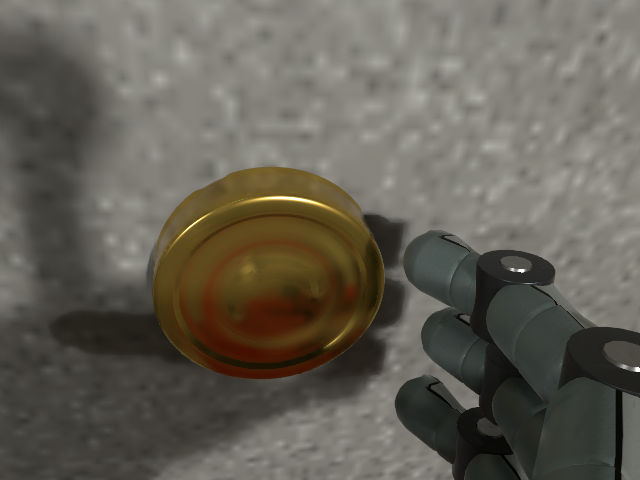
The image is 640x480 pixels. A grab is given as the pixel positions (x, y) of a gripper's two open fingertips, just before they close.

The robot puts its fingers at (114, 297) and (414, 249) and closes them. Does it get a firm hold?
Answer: Yes

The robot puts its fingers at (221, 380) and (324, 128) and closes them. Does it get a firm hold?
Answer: Yes

